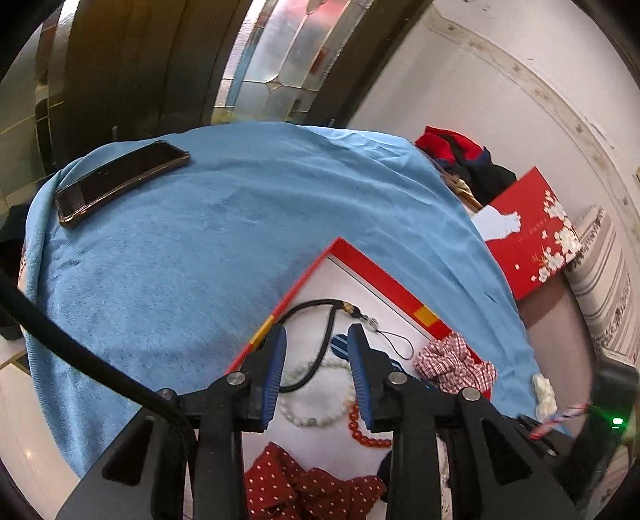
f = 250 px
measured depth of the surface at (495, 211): 0.440 m
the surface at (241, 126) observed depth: 0.311 m
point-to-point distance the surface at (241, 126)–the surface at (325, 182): 0.160 m
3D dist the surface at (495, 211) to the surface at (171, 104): 0.812 m
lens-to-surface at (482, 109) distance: 0.566 m
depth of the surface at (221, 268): 0.183 m
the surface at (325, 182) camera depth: 0.308 m
